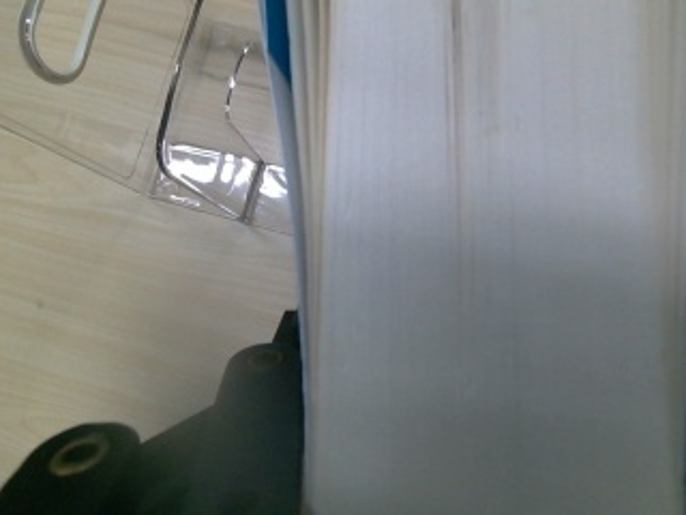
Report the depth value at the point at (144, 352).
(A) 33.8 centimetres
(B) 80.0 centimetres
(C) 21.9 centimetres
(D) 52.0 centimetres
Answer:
A
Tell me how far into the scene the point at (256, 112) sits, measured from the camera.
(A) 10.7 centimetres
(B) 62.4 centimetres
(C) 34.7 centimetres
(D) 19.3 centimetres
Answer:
C
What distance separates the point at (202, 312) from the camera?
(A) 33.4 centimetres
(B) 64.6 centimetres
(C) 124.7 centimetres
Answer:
A
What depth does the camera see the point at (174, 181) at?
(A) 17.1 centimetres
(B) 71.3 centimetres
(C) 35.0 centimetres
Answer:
C
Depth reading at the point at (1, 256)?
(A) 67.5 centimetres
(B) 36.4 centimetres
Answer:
B
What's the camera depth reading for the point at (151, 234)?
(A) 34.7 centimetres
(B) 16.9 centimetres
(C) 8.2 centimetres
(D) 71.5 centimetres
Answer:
A
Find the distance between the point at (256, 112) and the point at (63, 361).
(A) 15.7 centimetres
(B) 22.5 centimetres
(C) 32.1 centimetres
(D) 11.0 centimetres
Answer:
B
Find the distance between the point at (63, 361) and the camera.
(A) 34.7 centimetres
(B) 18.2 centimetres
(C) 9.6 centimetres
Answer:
A
